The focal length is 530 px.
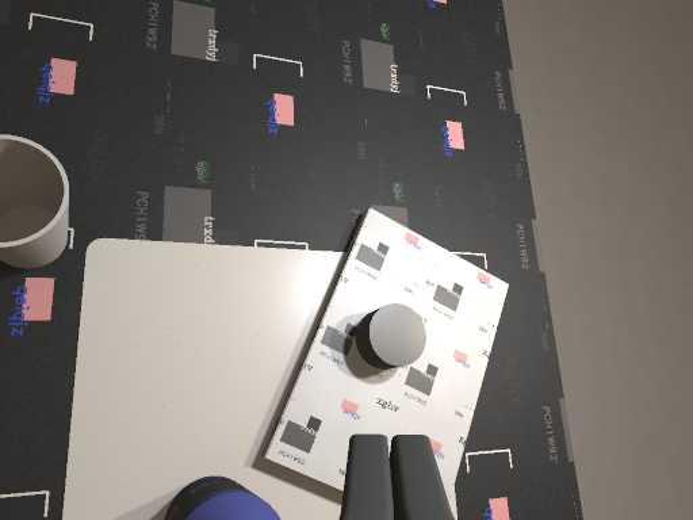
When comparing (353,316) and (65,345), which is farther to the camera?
(353,316)

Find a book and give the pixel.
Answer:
[391,396]

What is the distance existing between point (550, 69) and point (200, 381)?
1.889m

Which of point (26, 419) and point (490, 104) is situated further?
point (490, 104)

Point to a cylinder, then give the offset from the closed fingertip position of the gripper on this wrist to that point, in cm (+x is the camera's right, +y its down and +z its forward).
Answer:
(391, 336), offset (2.9, 2.2, 33.4)

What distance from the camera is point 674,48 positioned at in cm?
223.0

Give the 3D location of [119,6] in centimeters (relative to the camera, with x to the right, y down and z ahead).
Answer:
(-21.6, -24.2, 50.5)

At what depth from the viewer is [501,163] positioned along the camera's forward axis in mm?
619

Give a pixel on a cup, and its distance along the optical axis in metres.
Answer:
(31, 203), 0.424 metres

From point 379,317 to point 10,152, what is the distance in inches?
11.84

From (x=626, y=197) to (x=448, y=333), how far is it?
1.658 m

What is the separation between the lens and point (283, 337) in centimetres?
47.2

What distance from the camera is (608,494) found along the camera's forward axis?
1517 mm

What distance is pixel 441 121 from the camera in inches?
23.81

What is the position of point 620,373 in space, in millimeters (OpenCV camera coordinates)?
(855, 352, 1654)

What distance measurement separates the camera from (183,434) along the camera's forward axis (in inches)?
16.65

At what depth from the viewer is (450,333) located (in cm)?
51.3

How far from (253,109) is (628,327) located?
5.256 feet

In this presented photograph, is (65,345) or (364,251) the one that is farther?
(364,251)

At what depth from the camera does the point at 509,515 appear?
0.502m
